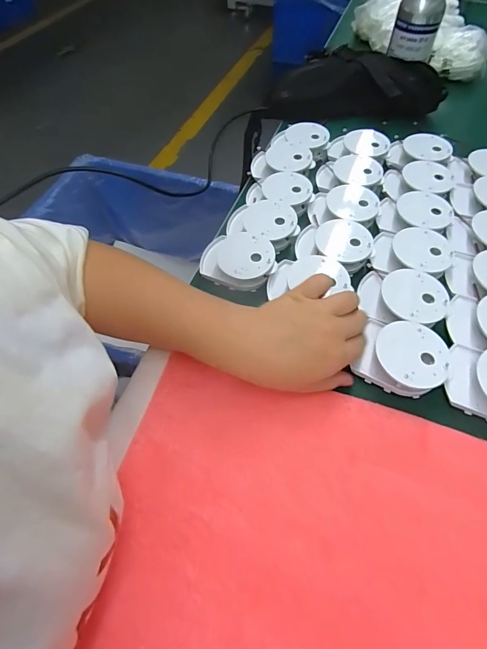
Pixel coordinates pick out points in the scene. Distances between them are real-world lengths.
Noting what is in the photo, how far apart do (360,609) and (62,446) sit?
0.219 metres

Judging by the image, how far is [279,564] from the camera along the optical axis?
0.963 feet

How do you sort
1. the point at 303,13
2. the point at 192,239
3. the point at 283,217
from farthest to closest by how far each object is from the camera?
the point at 303,13 → the point at 192,239 → the point at 283,217

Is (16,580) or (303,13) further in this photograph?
(303,13)

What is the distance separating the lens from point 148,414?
0.349 m

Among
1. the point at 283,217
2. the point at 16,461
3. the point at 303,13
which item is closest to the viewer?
the point at 16,461

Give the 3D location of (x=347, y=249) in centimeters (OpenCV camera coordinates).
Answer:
(11.4, -8.7, 40.2)

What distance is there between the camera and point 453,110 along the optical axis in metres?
0.672

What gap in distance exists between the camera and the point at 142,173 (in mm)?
775

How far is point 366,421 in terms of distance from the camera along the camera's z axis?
34.0 cm

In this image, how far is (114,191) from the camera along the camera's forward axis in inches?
32.38

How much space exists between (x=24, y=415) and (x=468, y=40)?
0.833 m

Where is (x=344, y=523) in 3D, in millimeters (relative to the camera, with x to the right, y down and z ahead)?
(73, 137, 303)

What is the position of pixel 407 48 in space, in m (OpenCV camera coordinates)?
(0.272, -0.462, 0.555)

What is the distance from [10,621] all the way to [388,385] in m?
0.297

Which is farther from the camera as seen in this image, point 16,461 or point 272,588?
point 272,588

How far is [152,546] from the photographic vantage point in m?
0.300

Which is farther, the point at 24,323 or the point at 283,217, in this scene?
the point at 283,217

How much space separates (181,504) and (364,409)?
0.549 ft

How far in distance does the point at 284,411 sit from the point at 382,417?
8.3 centimetres

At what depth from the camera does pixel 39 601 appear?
0.211 meters

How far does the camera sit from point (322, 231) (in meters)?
0.416

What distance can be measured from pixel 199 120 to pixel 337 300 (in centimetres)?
168.5
